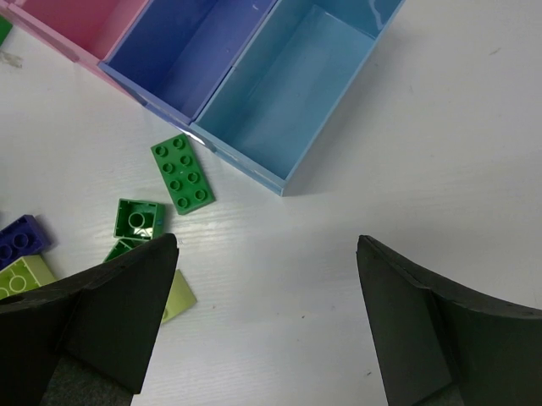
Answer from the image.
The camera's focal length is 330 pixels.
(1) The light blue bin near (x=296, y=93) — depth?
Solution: 11.5 in
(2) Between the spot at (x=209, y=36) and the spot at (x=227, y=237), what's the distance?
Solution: 7.1 in
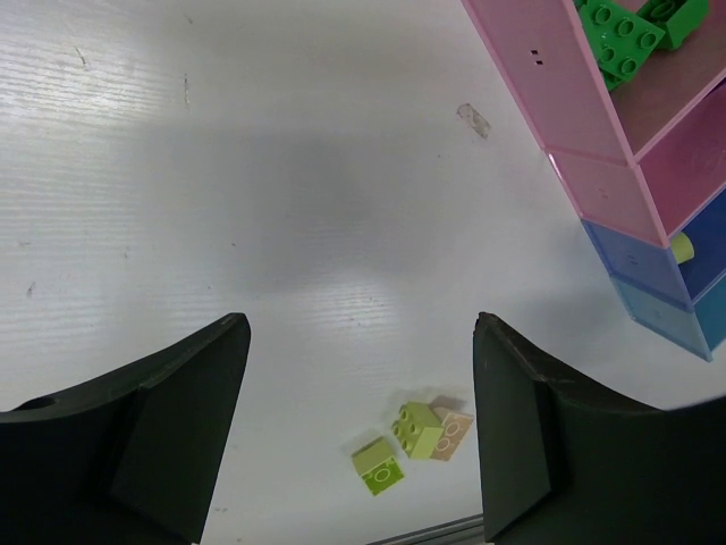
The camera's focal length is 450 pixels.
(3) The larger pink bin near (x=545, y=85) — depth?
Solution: 10.1 in
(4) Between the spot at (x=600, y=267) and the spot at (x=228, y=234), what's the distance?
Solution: 12.3 in
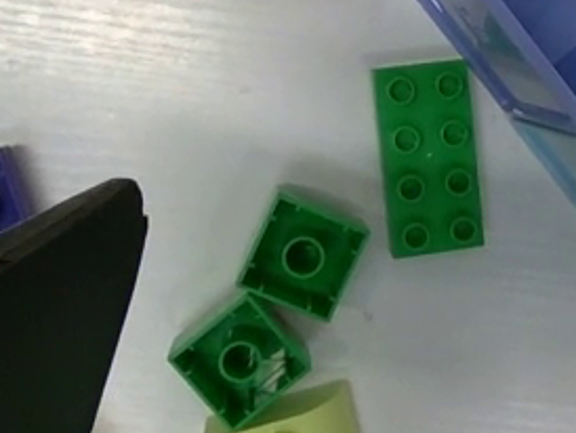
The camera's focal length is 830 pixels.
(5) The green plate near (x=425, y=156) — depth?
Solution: 10.6 in
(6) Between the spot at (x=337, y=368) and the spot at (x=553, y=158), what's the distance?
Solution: 4.0 in
